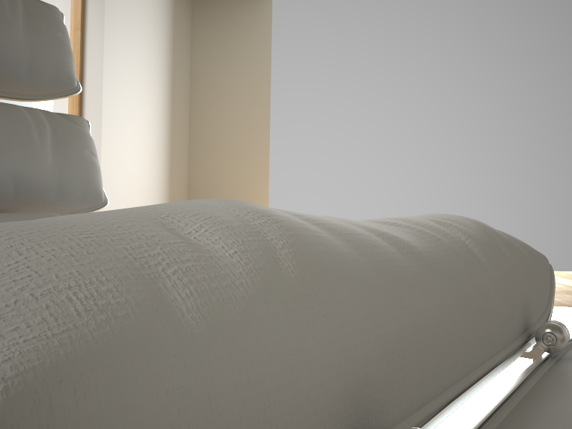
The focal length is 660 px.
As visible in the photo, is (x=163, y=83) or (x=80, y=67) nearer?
(x=80, y=67)

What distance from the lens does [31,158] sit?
2.36ft

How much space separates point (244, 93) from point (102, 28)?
2.17 metres

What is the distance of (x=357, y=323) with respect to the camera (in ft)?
0.73

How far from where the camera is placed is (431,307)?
288 millimetres

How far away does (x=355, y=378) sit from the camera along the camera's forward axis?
0.21 meters

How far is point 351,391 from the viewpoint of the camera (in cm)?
21

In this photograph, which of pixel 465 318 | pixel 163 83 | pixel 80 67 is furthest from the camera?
pixel 163 83

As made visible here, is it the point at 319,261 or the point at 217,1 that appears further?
the point at 217,1

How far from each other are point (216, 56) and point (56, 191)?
17.9 feet

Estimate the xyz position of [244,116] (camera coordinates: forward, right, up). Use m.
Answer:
(5.99, -0.38, 0.89)

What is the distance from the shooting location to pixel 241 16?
6001mm

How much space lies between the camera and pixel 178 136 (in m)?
5.66

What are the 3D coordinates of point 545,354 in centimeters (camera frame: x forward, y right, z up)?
(45, 18, -10)

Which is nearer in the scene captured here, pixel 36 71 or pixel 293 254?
pixel 293 254

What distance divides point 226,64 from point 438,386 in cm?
593

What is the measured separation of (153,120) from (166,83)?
47 centimetres

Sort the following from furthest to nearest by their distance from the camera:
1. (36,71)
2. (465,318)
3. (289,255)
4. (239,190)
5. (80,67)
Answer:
(239,190), (80,67), (36,71), (465,318), (289,255)

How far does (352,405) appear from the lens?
0.68ft

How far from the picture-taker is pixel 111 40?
160 inches

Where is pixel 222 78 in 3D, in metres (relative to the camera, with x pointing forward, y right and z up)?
(6.01, -0.58, 1.23)

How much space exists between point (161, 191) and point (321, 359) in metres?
5.09

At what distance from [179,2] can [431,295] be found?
5699mm
